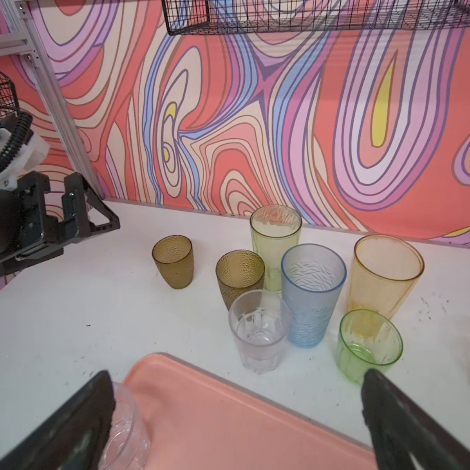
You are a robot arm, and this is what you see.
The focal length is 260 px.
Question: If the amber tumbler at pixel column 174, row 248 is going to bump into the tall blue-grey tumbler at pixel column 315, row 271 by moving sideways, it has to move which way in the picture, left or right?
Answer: Right.

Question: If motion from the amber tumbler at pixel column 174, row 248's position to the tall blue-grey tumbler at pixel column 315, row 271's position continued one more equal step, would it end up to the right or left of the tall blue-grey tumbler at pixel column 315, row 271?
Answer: Right.

